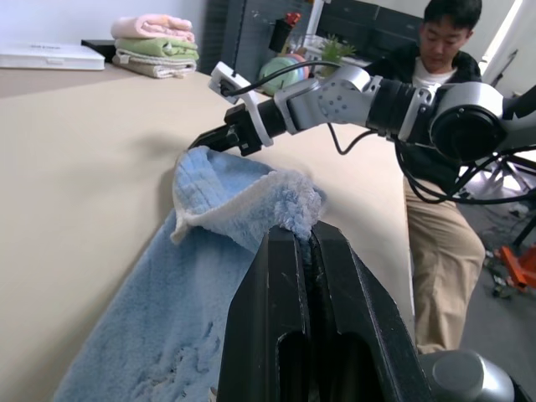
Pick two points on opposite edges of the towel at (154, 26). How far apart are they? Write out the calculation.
Actual size ≈ 17.3 cm
Endpoints: (112, 24), (191, 29)
Apparent size = √((191 − 112)² + (29 − 24)²) = 79 px
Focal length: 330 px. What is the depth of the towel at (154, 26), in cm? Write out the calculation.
Distance from the camera = focal length × actual size / apparent size = 330 × 17.3 / 79 = 72.3 cm
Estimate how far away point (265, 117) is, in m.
0.40
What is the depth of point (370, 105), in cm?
35.9
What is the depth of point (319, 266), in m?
0.07
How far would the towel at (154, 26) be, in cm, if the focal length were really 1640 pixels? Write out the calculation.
Distance from the camera = focal length × actual size / apparent size = 1640 × 17.3 / 79 = 359.1 cm
